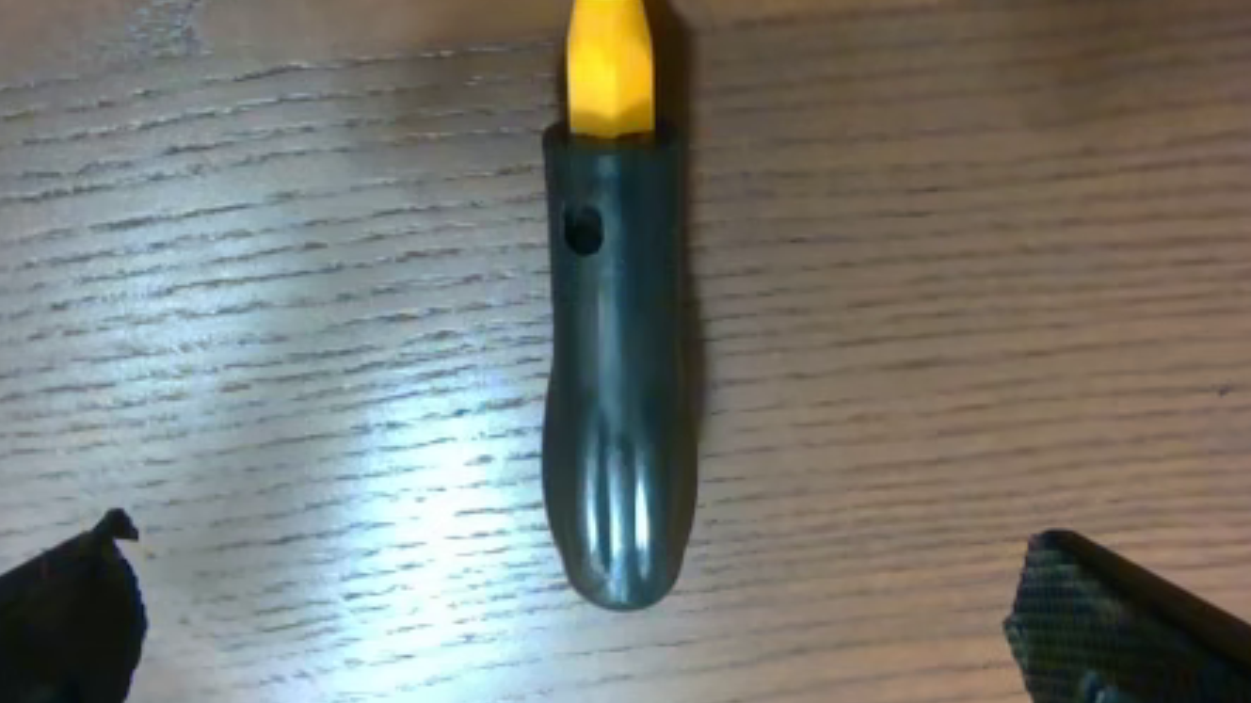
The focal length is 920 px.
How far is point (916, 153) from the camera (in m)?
0.130
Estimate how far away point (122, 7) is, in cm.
12.3
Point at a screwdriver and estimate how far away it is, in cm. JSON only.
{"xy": [617, 396], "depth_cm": 12.6}
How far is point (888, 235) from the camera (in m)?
0.136
